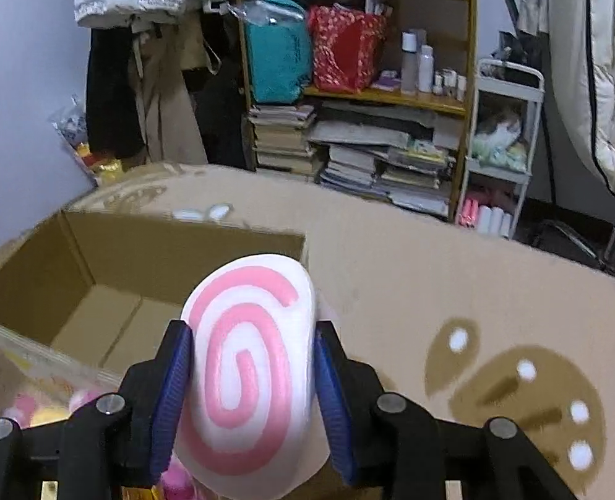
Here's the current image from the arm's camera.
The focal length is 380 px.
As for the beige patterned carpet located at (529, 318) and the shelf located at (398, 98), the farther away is the shelf.
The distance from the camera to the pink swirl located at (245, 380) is 10.7 cm.
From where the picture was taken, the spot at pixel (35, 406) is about 24.9 cm away.
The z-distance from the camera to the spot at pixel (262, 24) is 91.7 cm.
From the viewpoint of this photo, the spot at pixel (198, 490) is 19.7 cm away.
